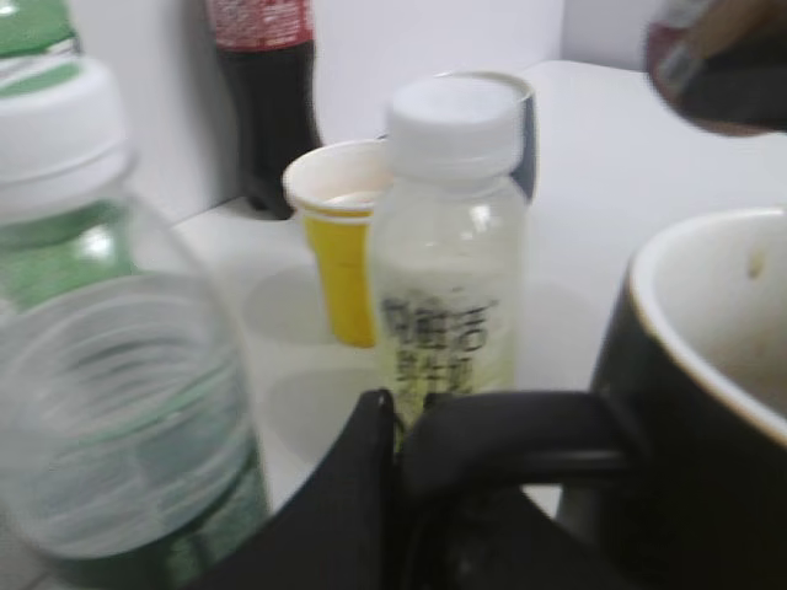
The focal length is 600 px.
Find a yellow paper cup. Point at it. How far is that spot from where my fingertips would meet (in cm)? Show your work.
Where the fingertips would meet: pixel (405, 433), depth ~ 12.0 cm
Yellow paper cup: pixel (338, 240), depth ~ 26.4 cm
Ahead = object depth - fingertip depth = 26.4 - 12.0 = 14.4 cm
Right of the fingertips ~ -2.6 cm
Down from the fingertips ~ -4.7 cm
Total distance = sqrt(ahead**2 + right**2 + down**2) = sqrt(14.4**2 + (-2.6)**2 + (-4.7)**2) = 15.4 cm
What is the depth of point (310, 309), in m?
0.329
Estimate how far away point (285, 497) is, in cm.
23.2
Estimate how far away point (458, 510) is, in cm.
7.7
